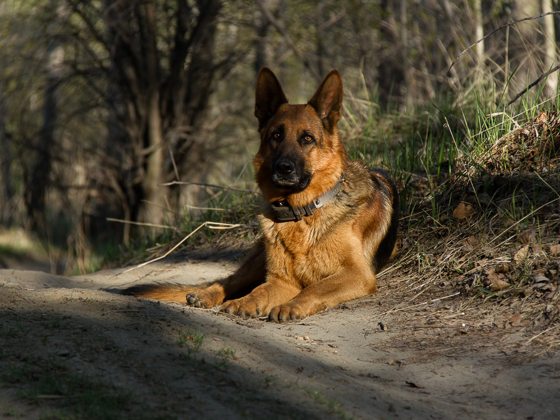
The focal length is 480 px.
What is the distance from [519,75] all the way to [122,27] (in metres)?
7.37

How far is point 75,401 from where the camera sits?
207 centimetres

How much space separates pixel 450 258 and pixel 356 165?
136cm

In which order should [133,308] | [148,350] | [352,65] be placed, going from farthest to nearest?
[352,65] > [133,308] > [148,350]

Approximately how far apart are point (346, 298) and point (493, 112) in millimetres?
3105

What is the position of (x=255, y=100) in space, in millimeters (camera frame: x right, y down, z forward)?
(-241, -1093, 4803)

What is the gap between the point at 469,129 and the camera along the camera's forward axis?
5.91m

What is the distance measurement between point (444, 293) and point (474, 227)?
0.82m

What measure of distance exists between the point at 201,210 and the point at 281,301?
3954 millimetres

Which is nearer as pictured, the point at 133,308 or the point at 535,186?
the point at 133,308

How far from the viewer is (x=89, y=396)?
2.07m

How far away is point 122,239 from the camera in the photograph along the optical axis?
10.9 metres

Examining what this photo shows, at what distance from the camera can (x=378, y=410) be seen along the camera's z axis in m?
2.30

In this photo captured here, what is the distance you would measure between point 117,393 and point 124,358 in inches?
13.6

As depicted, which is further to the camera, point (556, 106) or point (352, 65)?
point (352, 65)

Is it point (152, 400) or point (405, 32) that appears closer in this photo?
point (152, 400)

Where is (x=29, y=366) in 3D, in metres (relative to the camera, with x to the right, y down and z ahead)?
(-1.22, 0.76, 2.33)

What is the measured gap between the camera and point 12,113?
33.8ft

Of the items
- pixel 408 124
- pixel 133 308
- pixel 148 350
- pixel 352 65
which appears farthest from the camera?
pixel 352 65

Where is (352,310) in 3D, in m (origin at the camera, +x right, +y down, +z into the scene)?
(0.61, 0.85, 4.06)

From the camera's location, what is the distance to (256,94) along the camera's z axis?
15.6 ft

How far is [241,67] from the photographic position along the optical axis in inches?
482

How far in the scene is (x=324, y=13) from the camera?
40.4 feet
